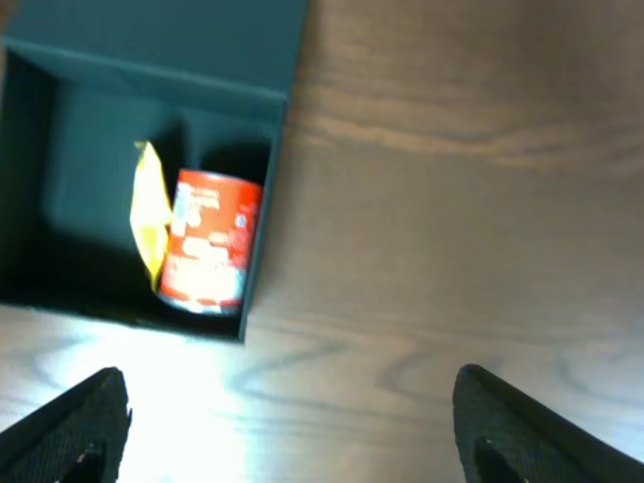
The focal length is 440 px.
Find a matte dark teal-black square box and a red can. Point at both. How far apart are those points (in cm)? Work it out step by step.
Matte dark teal-black square box: at (164, 73), depth ≈ 29.8 cm
Red can: at (218, 200), depth ≈ 31.9 cm
Offset in the image plane ≈ 9.2 cm
Depth offset = 31.9 - 29.8 = 2.1 cm
Straight-line distance = sqrt(offset in the image plane^2 + depth offset^2) = sqrt(9.2^2 + 2.1^2) = 9.4 cm
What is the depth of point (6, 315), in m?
0.39
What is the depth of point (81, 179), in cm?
37.8
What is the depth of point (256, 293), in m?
0.40
